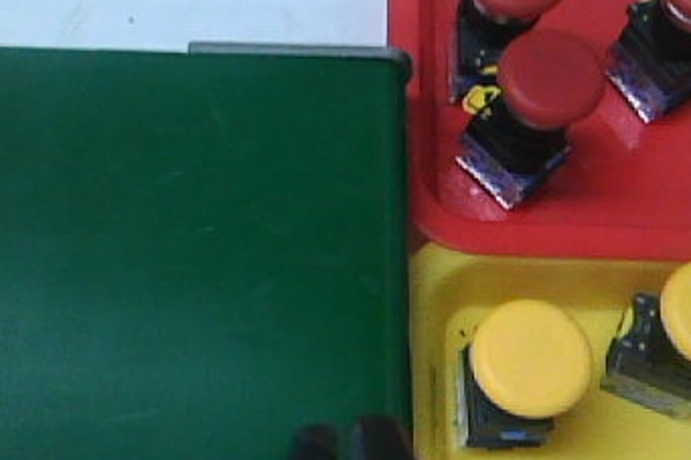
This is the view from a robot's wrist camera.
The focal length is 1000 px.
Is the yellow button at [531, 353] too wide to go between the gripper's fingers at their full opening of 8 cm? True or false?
false
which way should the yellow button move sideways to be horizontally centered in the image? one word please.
left
